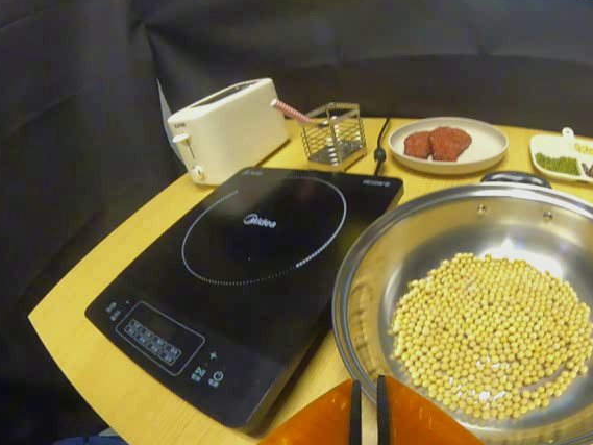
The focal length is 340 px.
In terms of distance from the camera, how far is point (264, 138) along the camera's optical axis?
632mm

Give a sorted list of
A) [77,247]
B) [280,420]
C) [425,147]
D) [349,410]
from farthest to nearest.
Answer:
[77,247]
[425,147]
[280,420]
[349,410]

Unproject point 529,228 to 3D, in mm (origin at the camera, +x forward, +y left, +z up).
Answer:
(259, -217, -3)

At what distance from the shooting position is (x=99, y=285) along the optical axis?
0.45 metres

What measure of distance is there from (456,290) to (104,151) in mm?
945

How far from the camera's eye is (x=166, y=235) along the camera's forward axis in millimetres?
412

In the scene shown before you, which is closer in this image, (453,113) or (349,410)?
(349,410)

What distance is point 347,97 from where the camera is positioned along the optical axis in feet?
2.44

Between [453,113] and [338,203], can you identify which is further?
[453,113]

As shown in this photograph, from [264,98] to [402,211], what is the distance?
44.2 centimetres

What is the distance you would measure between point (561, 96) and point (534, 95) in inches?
2.26

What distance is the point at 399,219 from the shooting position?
0.28m

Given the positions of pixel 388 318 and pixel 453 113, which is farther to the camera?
pixel 453 113

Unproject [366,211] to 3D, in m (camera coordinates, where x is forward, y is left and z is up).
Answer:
(0.356, -0.075, 0.014)

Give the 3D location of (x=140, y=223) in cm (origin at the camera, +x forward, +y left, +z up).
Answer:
(57.8, 29.3, 0.2)

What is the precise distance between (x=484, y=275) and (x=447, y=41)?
54.4 centimetres

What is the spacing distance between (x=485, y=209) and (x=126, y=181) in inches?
35.77

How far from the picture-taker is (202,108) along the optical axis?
521 mm

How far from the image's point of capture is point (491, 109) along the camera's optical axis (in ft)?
1.86

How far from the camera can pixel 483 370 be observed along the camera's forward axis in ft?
0.65

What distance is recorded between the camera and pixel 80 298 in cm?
43.7

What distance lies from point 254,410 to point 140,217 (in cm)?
50.8

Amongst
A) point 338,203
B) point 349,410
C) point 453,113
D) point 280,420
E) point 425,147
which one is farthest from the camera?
point 453,113
